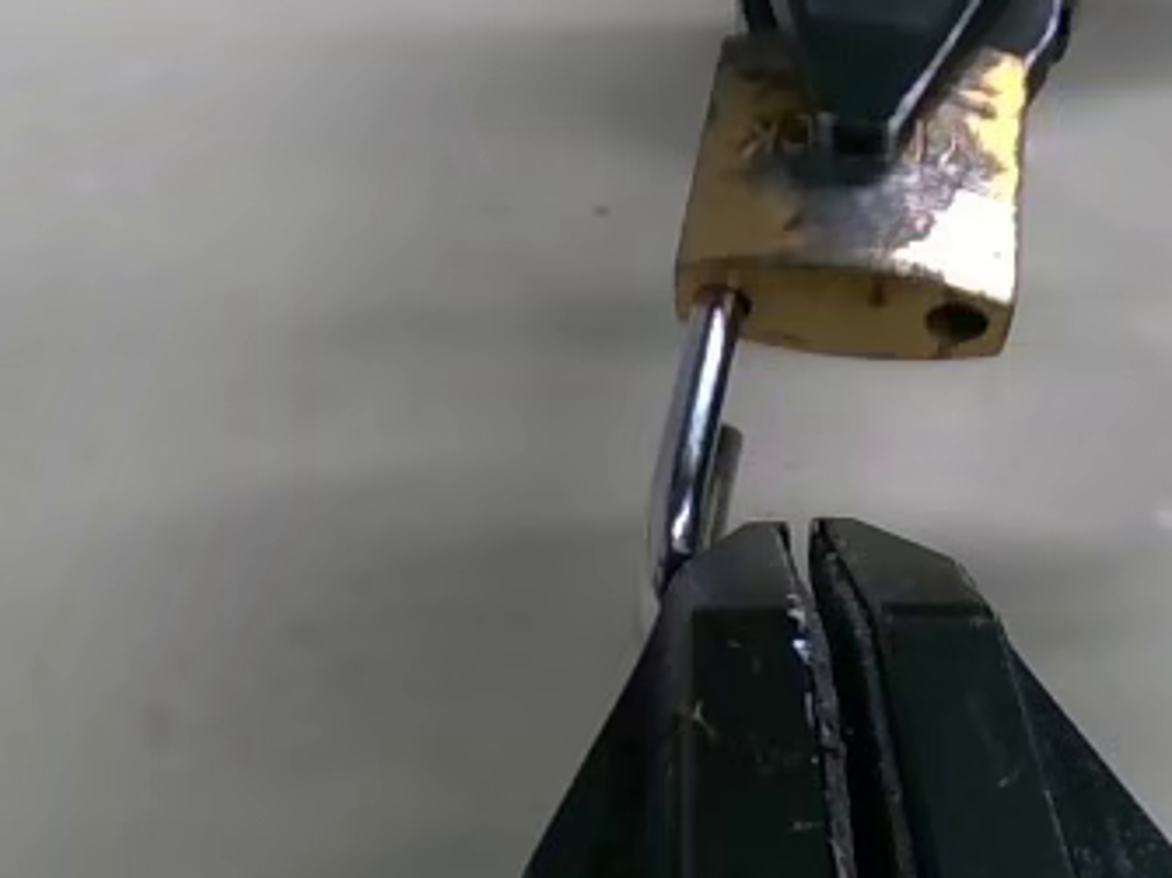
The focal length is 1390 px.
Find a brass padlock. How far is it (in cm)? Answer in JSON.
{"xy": [851, 246], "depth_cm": 9.9}
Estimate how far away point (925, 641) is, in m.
0.075
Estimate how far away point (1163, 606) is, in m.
0.203
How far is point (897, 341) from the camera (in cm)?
10.5
